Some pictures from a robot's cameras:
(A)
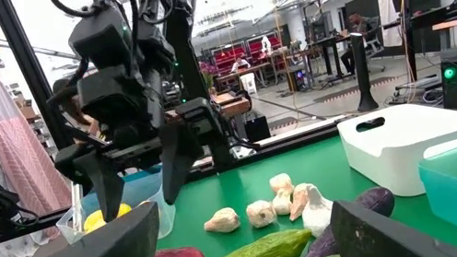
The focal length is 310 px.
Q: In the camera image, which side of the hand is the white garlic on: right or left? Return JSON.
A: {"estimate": "right"}
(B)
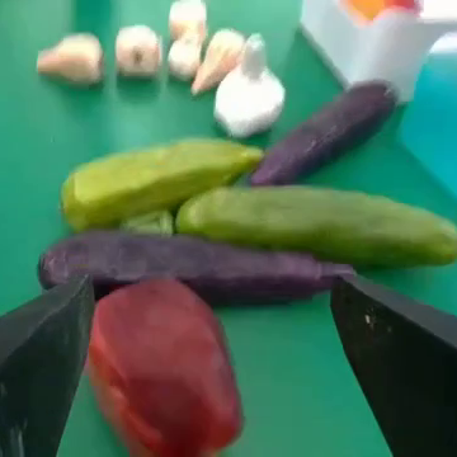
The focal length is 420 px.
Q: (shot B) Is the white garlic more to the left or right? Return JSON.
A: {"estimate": "left"}
